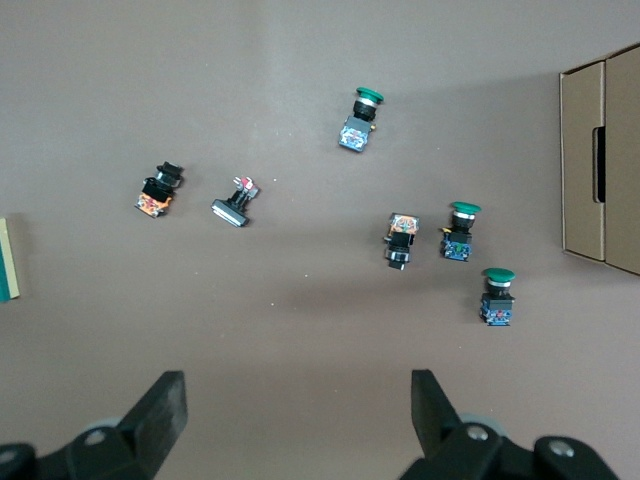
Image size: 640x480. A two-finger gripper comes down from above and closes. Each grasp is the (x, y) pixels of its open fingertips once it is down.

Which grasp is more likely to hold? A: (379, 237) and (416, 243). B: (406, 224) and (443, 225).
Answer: A

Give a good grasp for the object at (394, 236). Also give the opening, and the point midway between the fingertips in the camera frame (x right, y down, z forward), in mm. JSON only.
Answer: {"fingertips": [[377, 235], [417, 244]], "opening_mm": 58, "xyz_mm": [106, -2, 550]}

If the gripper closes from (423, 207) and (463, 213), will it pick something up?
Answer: No

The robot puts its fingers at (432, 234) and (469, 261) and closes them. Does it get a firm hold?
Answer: Yes

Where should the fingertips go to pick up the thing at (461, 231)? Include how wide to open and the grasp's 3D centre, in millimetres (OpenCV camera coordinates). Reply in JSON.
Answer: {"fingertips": [[435, 226], [474, 233]], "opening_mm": 57, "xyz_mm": [187, -16, 544]}

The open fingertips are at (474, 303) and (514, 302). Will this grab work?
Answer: Yes

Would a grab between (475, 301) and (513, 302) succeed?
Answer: Yes

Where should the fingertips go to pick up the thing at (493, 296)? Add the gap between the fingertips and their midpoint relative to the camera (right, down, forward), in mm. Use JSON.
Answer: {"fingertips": [[475, 295], [515, 296]], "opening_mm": 59, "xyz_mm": [251, 79, 560]}

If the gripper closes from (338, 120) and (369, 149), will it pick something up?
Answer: Yes

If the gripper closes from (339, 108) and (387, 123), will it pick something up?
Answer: Yes

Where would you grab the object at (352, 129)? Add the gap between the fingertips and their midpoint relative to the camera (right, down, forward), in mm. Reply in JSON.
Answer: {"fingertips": [[341, 113], [381, 130]], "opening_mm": 59, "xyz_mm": [53, -161, 522]}

